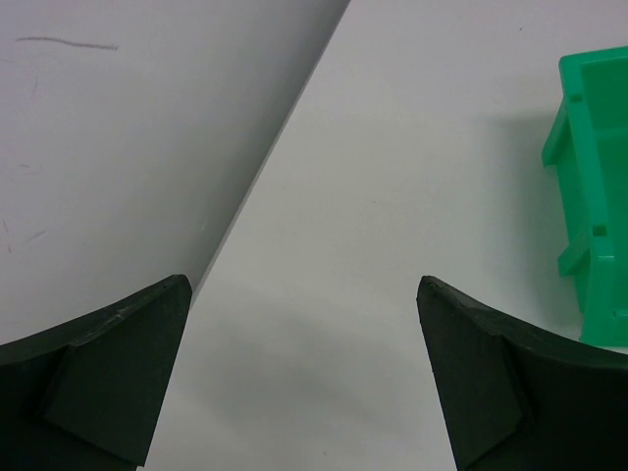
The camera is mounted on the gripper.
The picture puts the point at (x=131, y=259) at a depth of 40.4 centimetres.
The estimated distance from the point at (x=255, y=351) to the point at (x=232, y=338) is 2.8 centimetres.
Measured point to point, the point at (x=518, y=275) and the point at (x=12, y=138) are 38.8 centimetres apart.
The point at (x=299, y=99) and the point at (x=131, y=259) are 25.0 centimetres apart.
